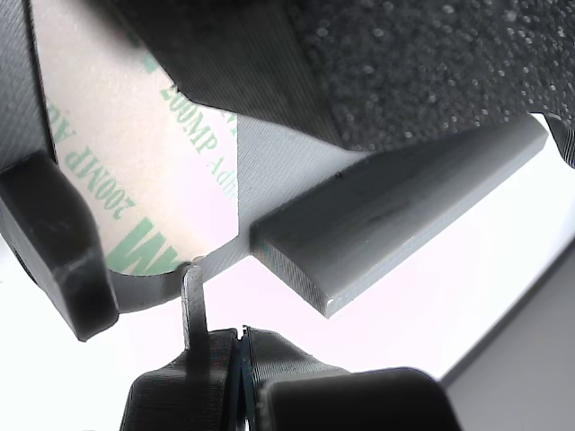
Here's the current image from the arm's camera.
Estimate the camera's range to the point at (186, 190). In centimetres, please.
9.6

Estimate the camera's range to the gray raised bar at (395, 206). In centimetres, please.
12.3

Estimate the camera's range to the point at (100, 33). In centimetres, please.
6.7

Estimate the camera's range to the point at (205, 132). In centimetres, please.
9.1

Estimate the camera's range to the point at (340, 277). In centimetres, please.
11.0

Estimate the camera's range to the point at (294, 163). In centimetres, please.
11.4

